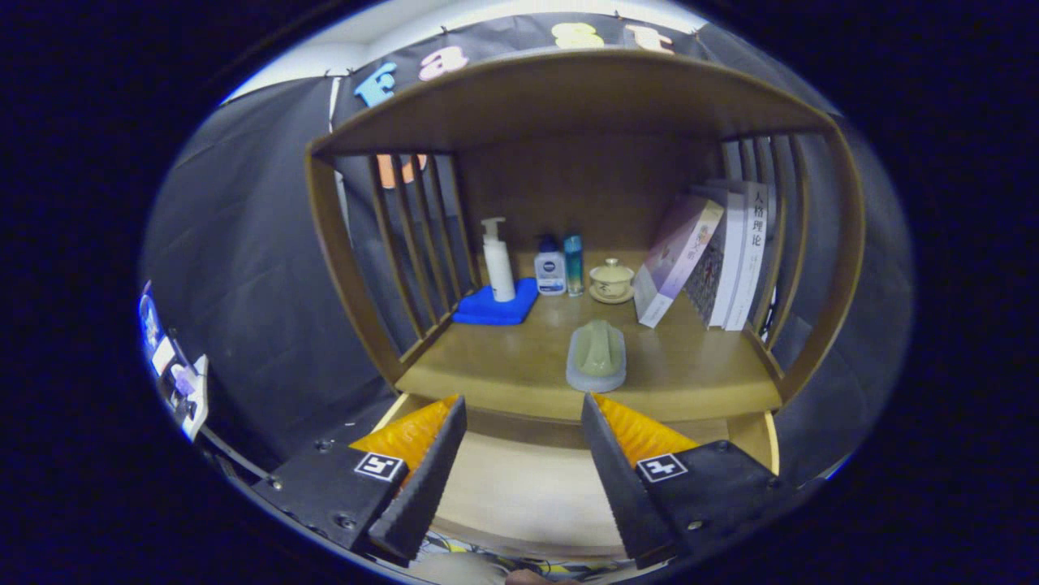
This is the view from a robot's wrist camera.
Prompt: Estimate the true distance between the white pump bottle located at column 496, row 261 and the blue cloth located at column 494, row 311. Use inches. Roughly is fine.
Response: 4

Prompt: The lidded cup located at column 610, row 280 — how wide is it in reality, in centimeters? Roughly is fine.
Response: 8

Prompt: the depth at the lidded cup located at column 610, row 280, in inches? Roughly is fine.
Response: 17

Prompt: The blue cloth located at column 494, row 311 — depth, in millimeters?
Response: 461

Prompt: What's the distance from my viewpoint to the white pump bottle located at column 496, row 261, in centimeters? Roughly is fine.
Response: 49

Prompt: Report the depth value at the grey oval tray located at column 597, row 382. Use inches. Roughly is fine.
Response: 11

